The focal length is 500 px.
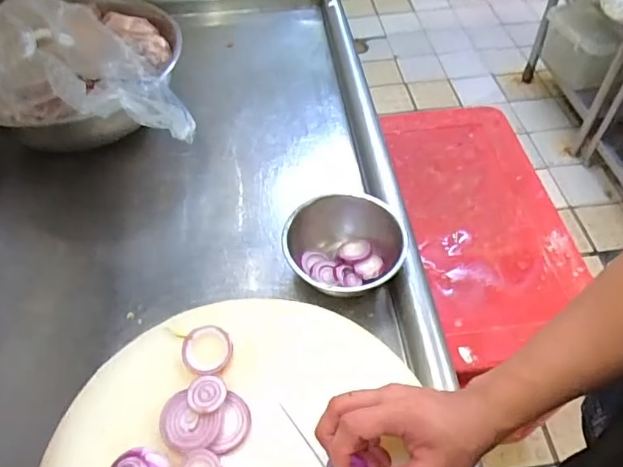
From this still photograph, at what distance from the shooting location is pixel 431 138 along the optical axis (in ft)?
3.85

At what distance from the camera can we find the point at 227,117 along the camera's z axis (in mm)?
863

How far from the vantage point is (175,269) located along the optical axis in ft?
2.22

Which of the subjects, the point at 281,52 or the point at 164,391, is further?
the point at 281,52

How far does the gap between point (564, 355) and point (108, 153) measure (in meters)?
0.69

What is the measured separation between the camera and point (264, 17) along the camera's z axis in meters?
1.05

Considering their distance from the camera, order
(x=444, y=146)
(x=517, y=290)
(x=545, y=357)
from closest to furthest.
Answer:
(x=545, y=357) → (x=517, y=290) → (x=444, y=146)

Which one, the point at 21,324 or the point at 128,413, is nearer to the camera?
the point at 128,413

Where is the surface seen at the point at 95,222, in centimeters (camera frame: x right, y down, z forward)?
(-31.8, -1.7, 73.4)

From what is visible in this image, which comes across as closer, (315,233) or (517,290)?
(315,233)

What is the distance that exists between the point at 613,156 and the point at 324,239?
1508mm

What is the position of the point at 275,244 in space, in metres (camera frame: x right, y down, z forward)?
(-0.050, 0.016, 0.683)

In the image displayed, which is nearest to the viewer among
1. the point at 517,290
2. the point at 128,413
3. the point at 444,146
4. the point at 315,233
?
the point at 128,413

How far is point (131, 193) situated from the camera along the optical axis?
0.77 m

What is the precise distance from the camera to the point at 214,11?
41.24 inches

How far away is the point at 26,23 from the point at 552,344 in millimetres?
685

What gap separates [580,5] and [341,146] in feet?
4.54

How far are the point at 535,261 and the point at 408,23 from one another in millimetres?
1670

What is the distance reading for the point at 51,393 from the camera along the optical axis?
22.74 inches

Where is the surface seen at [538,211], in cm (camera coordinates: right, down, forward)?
(47.1, -4.5, 103.8)

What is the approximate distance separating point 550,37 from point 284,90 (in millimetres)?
1404

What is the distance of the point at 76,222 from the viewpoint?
72.7cm

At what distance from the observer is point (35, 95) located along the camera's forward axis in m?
0.66
